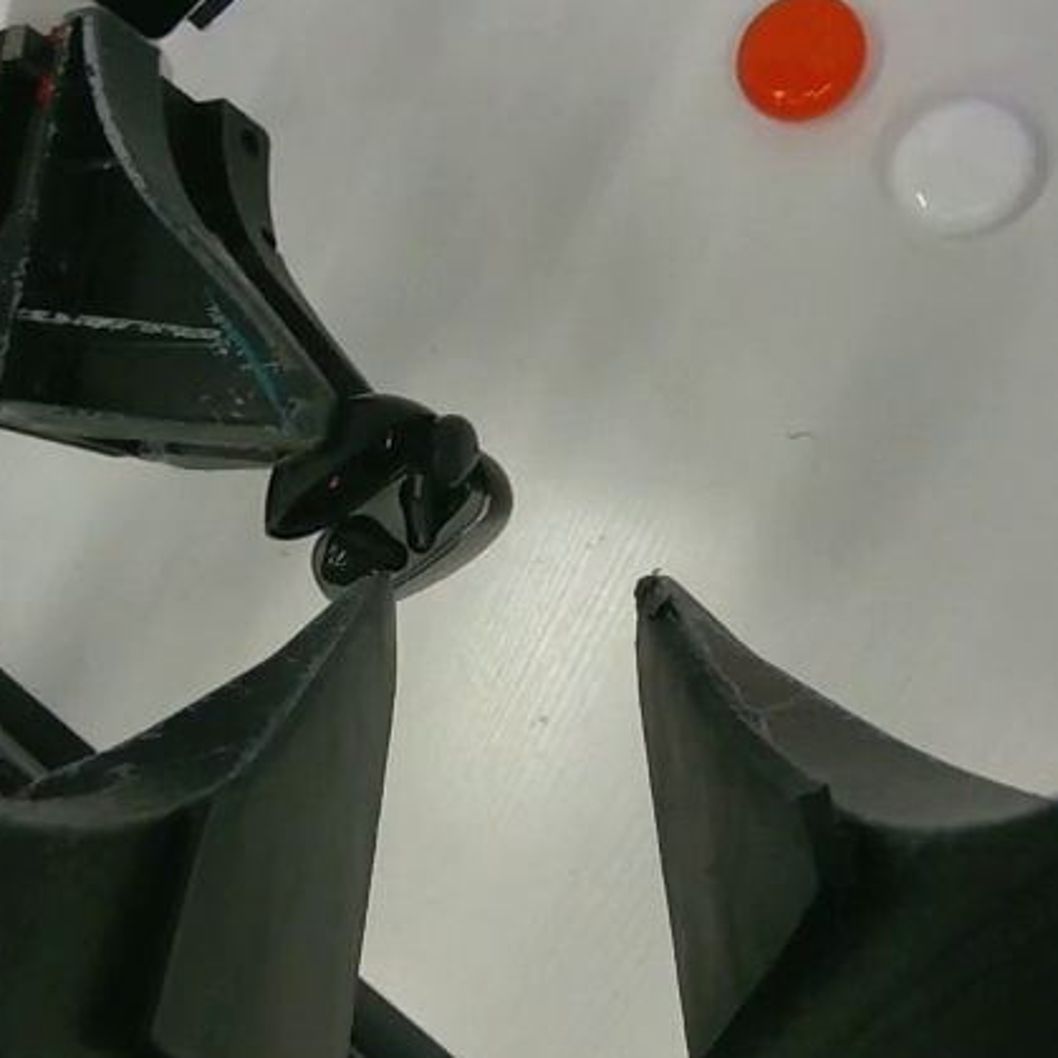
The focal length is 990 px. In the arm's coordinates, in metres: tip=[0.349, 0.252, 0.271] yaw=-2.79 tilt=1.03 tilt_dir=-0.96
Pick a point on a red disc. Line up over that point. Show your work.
Red disc: at (799, 61)
Going straight down, the gripper lands at: (774, 580)
Gap right in the picture ≈ 0.017 m
Gap up in the picture ≈ 0.198 m
Picture right, in the arm's axes = (cos(yaw), sin(yaw)) = (cos(-2.79), sin(-2.79)) = (-0.939, -0.344)
Picture up, in the arm's axes = (-sin(yaw), cos(yaw)) = (0.344, -0.939)
Move = gap right * picture right + gap up * picture up = 0.017 * (-0.939, -0.344) + 0.198 * (0.344, -0.939) = (0.052, -0.192) m
Target = tip + move = (0.349, 0.252) + (0.052, -0.192) = (0.401, 0.060) m
Distance to move = sqrt(0.052^2 + (-0.192)^2) = 0.199 m
Already lined up (within 0.02 m)? 0.199 >= 0.02, so no
